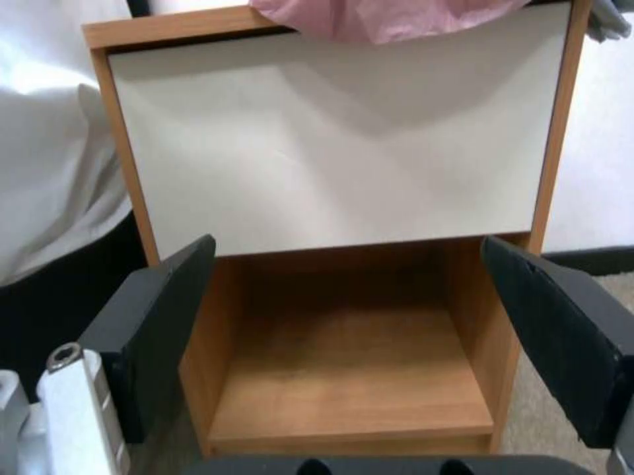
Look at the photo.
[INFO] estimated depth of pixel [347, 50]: 247 millimetres
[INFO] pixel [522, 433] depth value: 505 millimetres
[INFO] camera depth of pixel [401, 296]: 605 millimetres
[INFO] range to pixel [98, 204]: 337 millimetres
